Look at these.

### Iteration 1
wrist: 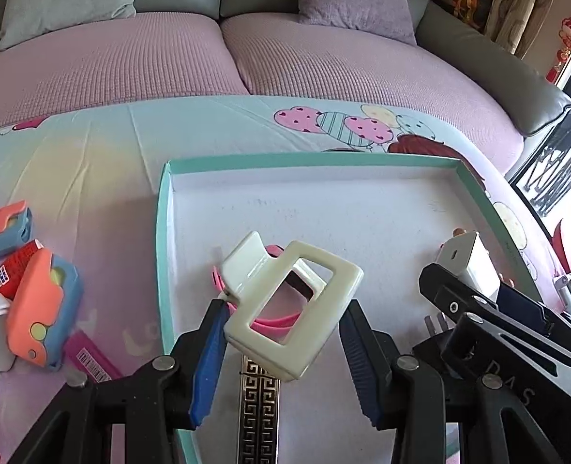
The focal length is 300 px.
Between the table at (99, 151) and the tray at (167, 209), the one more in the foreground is the tray.

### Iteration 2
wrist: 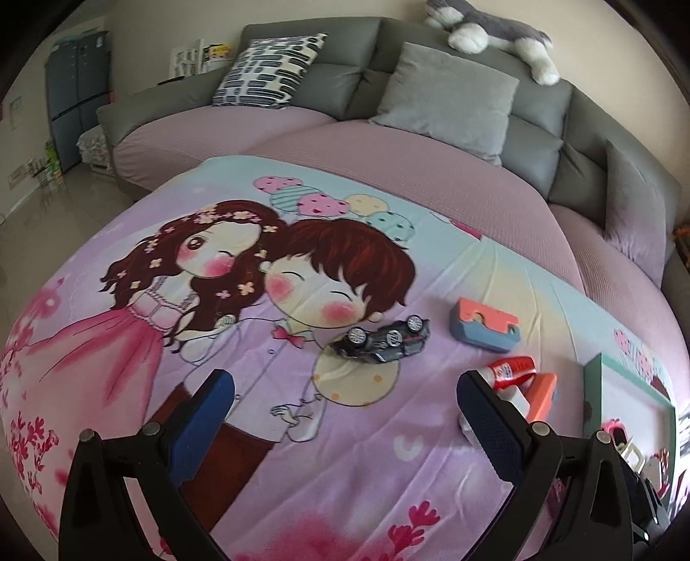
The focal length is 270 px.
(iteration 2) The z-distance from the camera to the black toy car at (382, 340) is 176 mm.
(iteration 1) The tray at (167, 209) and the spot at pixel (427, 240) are 208 mm apart.
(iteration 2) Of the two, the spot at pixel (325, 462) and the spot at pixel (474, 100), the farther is the spot at pixel (474, 100).
